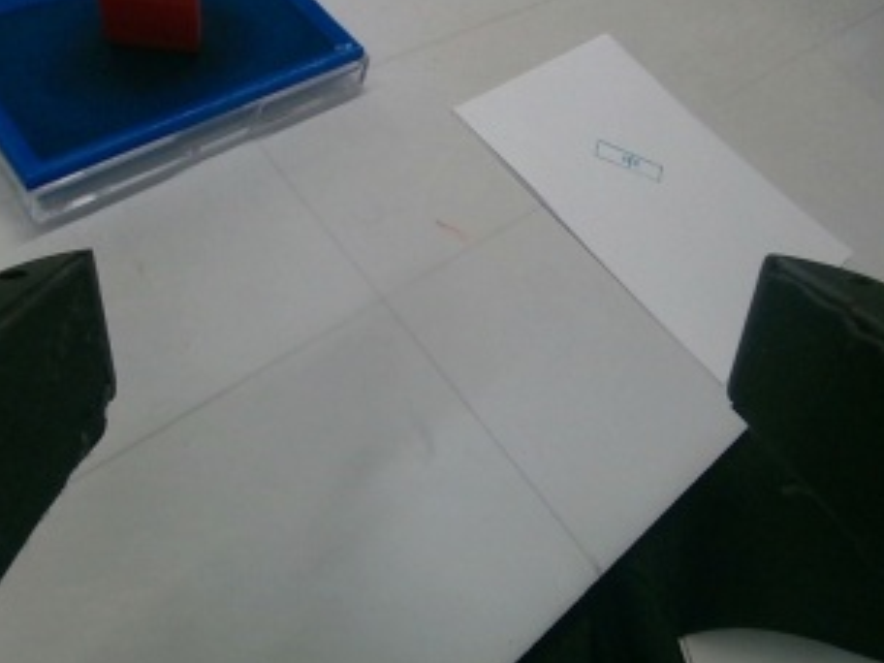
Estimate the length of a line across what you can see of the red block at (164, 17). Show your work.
Physical size ≈ 3.2 cm
Endpoints: (103, 17), (199, 17)
Size in pixels = 199 - 103 = 96 px
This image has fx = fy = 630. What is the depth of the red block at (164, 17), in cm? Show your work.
Distance from the camera = focal length * physical size / size in pixels = 630 * 3.2 / 96 = 21.0 cm
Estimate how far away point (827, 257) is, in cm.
26.7
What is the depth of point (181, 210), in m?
0.212
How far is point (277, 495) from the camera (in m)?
0.175
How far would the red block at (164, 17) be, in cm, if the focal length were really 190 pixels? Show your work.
Distance from the camera = focal length * physical size / size in pixels = 190 * 3.2 / 96 = 6.3 cm
